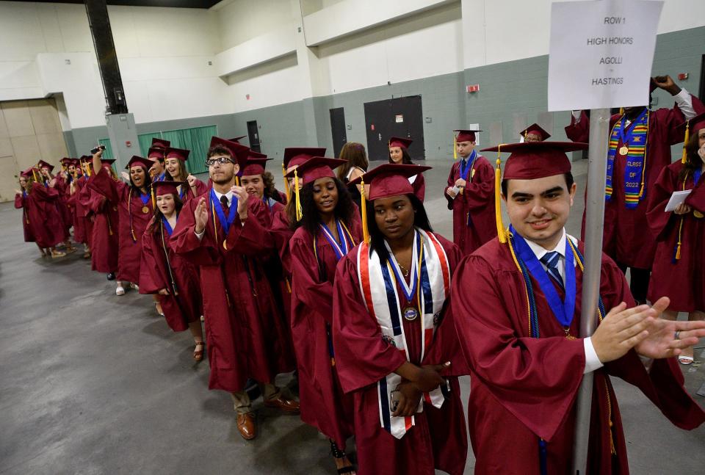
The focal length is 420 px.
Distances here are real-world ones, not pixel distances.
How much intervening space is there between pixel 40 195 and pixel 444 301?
31.2 ft

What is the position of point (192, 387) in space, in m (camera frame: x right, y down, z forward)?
(-1.38, 1.30, 3.62)

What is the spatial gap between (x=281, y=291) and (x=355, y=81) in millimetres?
13911

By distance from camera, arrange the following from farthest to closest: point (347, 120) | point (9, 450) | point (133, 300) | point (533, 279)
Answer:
point (347, 120), point (133, 300), point (9, 450), point (533, 279)

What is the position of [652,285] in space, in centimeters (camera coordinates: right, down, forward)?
(229, 37, 320)

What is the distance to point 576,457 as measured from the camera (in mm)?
1301

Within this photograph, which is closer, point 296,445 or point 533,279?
point 533,279

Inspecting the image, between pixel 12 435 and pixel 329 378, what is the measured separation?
2.79 meters

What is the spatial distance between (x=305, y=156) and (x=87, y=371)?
322 centimetres

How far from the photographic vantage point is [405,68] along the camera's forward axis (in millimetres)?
13656

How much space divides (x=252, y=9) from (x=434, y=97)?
1066 cm

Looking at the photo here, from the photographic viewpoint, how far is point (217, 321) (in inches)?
111

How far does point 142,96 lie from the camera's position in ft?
61.5

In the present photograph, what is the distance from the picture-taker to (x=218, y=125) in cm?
2136

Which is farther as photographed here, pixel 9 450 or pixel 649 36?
pixel 9 450

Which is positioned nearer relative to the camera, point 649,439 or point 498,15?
point 649,439

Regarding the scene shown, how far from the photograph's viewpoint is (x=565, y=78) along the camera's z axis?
101 cm

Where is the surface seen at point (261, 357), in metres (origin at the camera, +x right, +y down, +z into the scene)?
(-0.64, 0.84, 2.93)

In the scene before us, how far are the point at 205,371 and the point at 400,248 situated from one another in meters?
2.75

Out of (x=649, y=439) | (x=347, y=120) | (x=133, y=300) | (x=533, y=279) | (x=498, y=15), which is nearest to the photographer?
(x=533, y=279)

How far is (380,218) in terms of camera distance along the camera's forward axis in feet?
6.23

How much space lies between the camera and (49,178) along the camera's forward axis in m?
9.63

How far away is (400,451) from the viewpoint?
6.50ft
